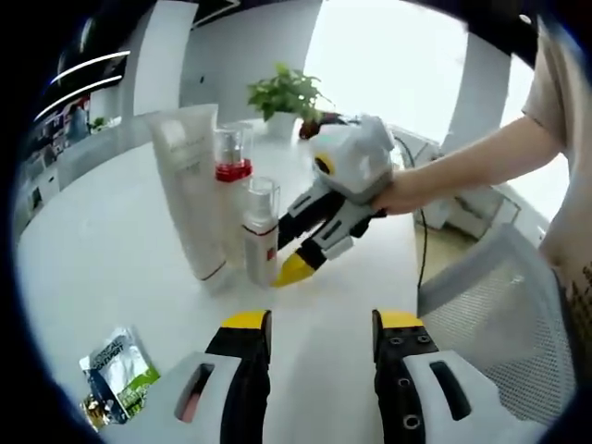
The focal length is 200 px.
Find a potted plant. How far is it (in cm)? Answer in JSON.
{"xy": [282, 92], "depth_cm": 68.7}
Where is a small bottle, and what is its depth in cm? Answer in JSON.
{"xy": [261, 231], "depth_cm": 16.5}
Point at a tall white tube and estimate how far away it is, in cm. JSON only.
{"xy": [190, 194], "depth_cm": 12.2}
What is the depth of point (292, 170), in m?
0.51
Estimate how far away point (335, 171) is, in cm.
17.7
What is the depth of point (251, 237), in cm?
17.0
